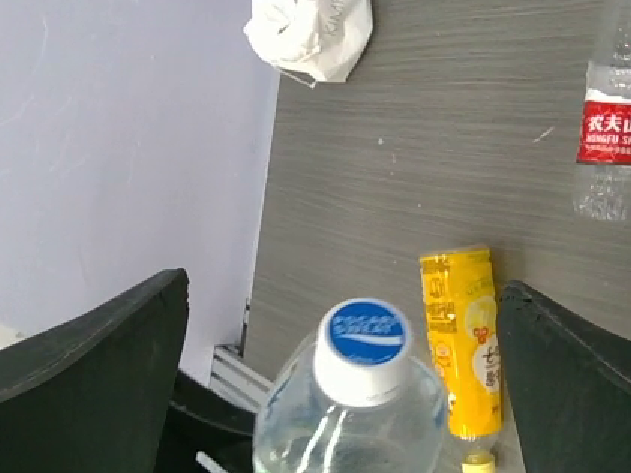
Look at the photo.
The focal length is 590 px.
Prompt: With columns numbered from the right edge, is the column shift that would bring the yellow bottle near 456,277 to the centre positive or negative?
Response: positive

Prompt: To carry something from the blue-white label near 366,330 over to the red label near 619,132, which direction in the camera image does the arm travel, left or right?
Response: right

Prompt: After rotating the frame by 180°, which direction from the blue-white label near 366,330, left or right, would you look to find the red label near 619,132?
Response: left

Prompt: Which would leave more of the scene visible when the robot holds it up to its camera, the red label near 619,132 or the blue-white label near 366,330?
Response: the blue-white label

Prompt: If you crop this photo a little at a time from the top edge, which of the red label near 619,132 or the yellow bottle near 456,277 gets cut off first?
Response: the red label

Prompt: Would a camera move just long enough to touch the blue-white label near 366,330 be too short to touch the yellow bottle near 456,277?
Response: yes

